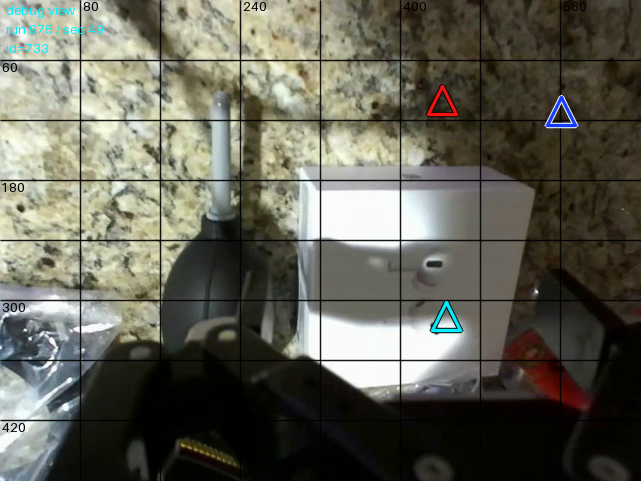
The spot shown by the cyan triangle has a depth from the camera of 9 inches.
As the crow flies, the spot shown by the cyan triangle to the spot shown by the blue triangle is 5 inches.
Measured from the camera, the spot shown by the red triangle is 10 inches away.
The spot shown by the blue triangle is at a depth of 10 inches.
